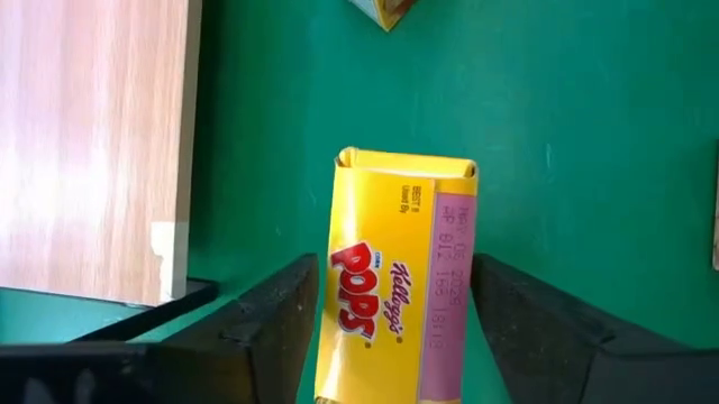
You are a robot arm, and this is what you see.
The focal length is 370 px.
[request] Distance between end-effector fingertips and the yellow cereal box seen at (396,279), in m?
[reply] about 0.014 m
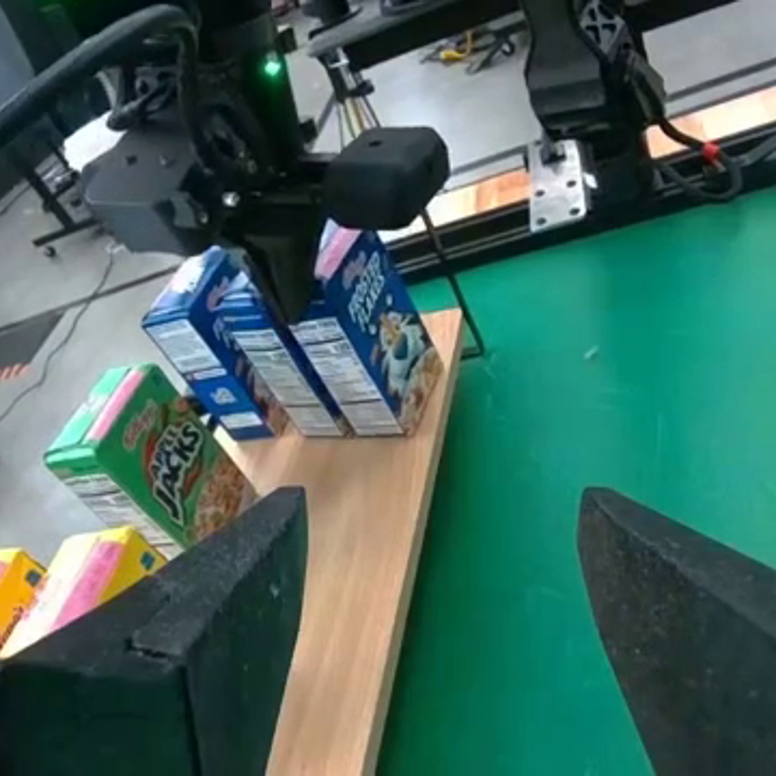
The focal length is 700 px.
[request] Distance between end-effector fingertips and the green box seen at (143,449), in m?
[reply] about 0.318 m
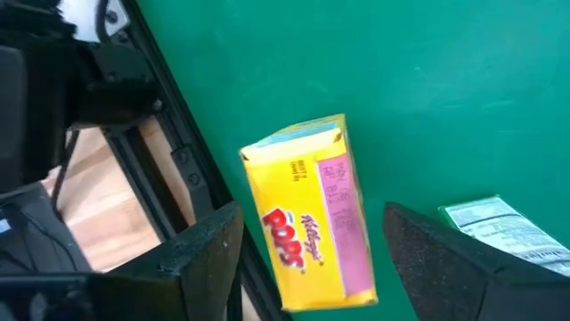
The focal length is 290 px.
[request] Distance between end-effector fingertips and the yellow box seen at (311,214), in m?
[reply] about 0.015 m
